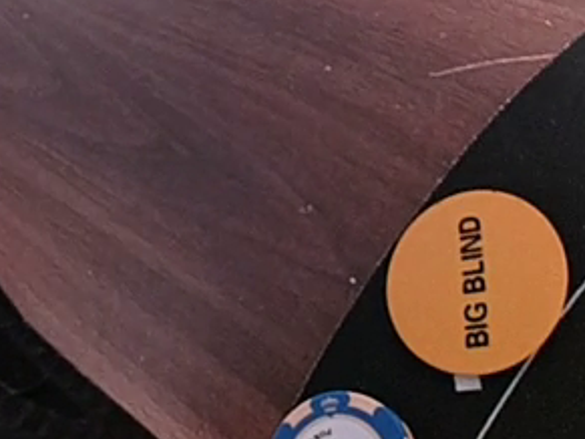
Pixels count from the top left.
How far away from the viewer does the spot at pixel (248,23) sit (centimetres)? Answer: around 25.0 cm
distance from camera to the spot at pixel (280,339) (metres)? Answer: around 0.200 m
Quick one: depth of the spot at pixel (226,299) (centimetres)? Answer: around 21.4 cm
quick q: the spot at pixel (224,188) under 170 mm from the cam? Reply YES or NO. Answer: NO
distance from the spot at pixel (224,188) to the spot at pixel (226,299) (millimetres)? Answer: around 39 mm
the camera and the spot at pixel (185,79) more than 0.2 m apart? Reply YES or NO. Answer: YES
